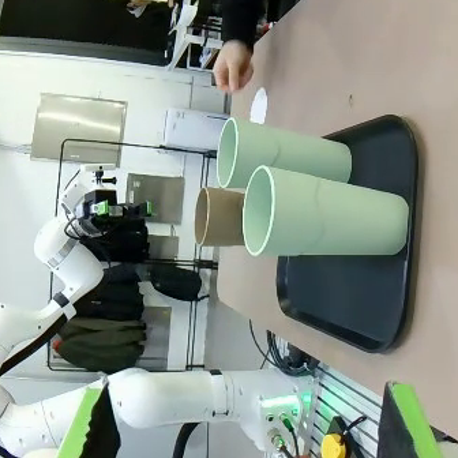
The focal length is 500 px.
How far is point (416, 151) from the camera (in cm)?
47.8
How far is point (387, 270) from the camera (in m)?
0.530
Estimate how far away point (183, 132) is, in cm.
400.8
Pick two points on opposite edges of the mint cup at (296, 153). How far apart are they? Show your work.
Real span: about 16.9 cm
Opposite edges: (218, 153), (349, 153)
Apparent span = 349 - 218 = 131 px
